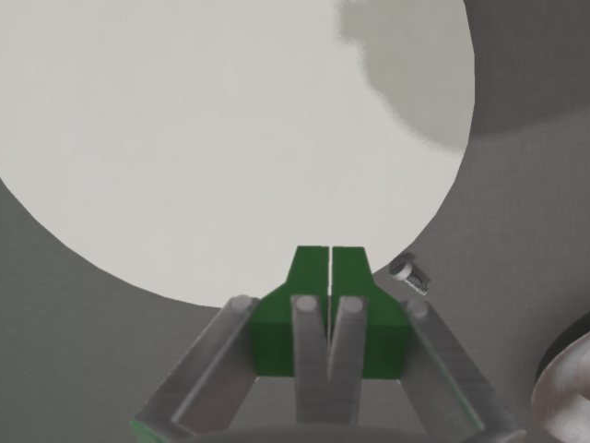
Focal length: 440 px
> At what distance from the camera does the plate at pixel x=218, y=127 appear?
9.2 inches
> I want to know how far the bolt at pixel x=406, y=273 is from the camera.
10.5 inches
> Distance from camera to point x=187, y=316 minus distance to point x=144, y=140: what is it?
3.1 inches
